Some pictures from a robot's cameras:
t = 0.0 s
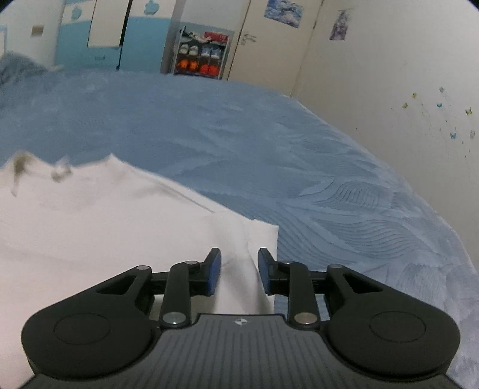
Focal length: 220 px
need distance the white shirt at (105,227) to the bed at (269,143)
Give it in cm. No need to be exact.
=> About 30 centimeters.
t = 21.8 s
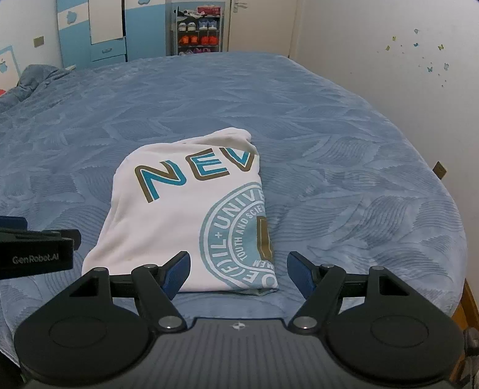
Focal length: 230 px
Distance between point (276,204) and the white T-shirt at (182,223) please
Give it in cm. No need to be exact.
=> About 12 centimeters.
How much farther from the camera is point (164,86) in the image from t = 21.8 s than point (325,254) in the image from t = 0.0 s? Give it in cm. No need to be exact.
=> 46 centimeters.
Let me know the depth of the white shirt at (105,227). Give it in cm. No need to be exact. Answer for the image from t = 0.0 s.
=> About 16 centimeters.
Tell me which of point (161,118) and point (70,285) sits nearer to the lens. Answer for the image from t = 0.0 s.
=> Point (70,285).
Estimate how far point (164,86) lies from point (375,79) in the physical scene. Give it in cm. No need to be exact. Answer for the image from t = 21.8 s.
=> About 129 centimeters.
